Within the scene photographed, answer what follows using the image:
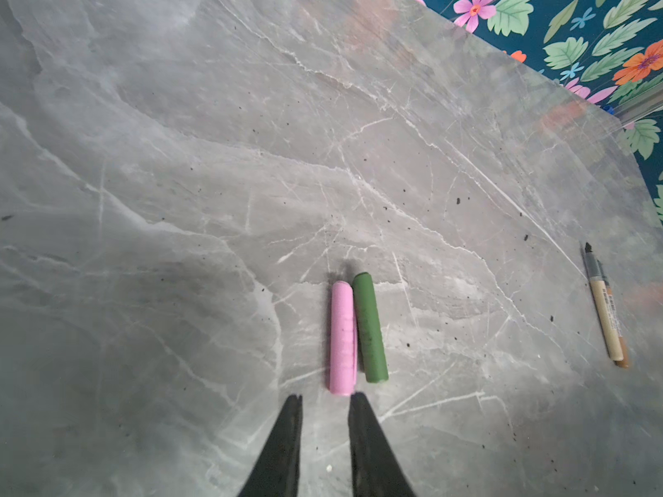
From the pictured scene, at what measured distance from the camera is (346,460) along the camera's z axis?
0.149 m

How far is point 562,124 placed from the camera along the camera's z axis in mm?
421

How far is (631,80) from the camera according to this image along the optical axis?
0.528m

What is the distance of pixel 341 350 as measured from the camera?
0.502 feet

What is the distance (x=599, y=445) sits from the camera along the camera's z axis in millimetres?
253

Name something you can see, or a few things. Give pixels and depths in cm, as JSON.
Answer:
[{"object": "loose pink cap", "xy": [341, 338], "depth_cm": 15.5}, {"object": "loose green cap", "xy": [370, 330], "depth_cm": 16.0}]

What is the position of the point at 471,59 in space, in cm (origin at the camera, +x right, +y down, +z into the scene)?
(17.3, -21.7, 34.6)

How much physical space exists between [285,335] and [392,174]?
0.146 m

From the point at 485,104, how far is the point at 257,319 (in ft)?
1.137

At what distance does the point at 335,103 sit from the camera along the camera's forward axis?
0.219m

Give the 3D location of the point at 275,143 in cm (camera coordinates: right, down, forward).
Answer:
(-3.7, -6.5, 18.4)

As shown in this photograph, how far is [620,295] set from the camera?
0.356 m

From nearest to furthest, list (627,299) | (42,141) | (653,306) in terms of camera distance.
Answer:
(42,141) → (627,299) → (653,306)

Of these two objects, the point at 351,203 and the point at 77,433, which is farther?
the point at 351,203

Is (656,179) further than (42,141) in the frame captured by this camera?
Yes

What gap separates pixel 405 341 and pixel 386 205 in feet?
0.308

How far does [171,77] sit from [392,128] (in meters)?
0.166

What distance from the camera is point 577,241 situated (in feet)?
1.122
